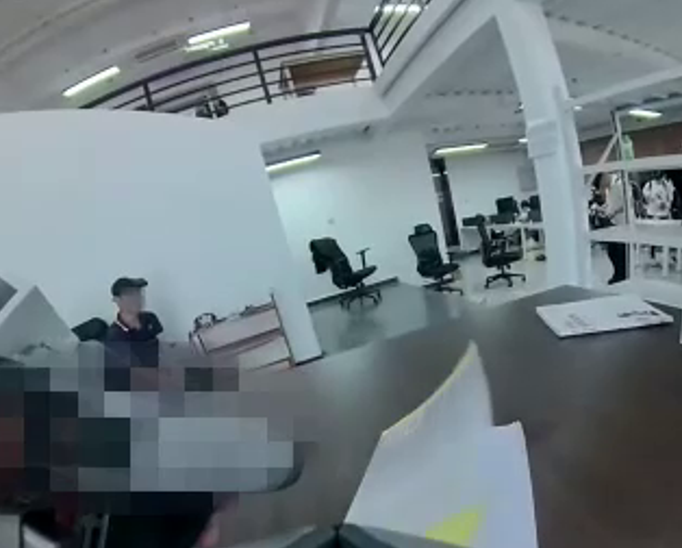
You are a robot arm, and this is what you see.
How much distance separates the camera from the book at column 463, row 468? No need to be exact.
Answer:
0.3 meters.
How far does point column 213, row 155 lie from the point of view of this shot? No need to be exact.
Answer:
2.6 meters.
What distance is point column 333, row 318 from the camera at? No need to be exact.
Answer:
4.5 meters.
Roughly how far is the book at column 463, row 468 from point column 583, row 270 in the actual scene? No need to be exact.
Answer:
2.4 meters.
Report the point-to-point distance between point column 213, row 155 and point column 333, row 318. No need to be exact.
Answer:
2.6 meters.
